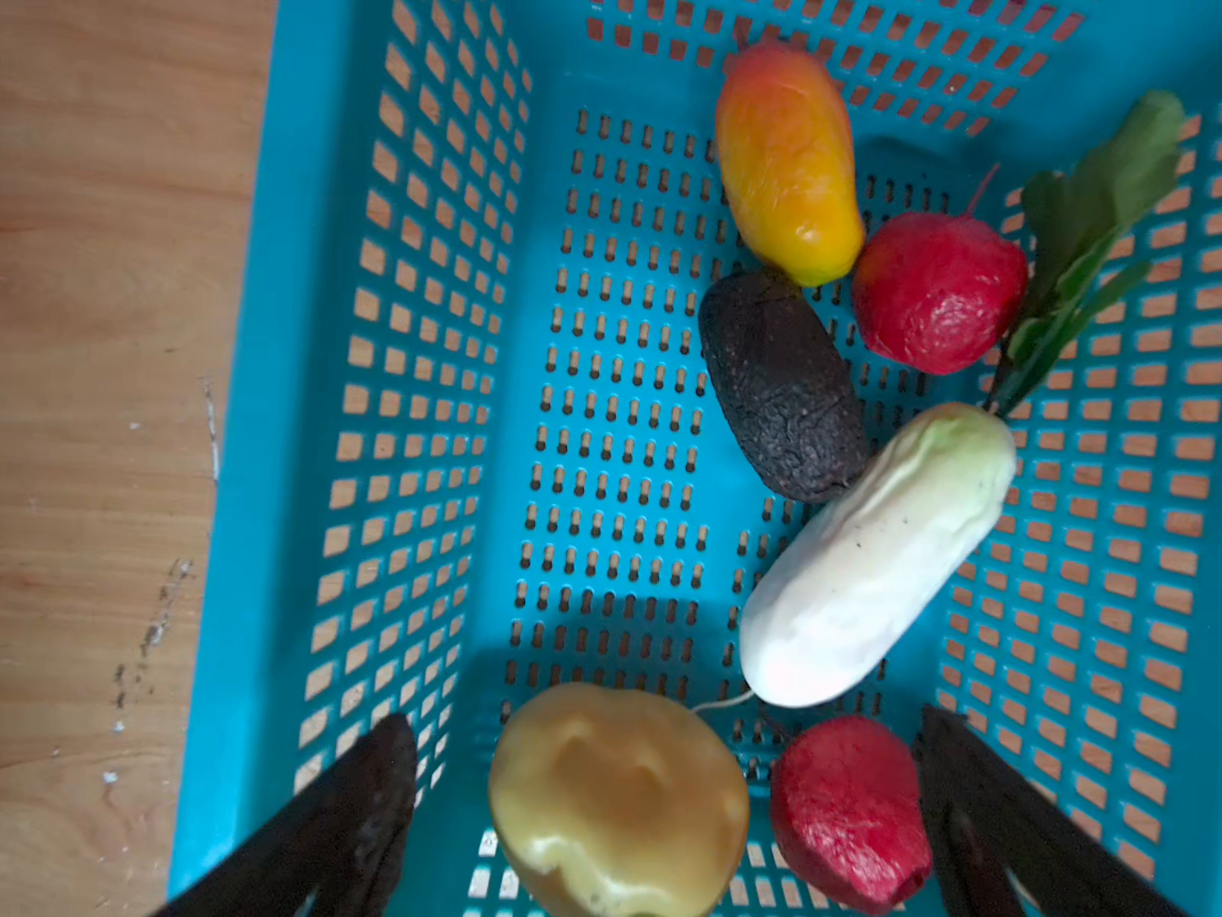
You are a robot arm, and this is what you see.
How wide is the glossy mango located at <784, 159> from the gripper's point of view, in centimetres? 4.6
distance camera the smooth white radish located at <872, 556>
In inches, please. 7.2
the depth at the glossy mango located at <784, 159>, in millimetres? 175
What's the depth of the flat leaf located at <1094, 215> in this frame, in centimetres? 16.4
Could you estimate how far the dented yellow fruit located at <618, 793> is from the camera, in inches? 6.5
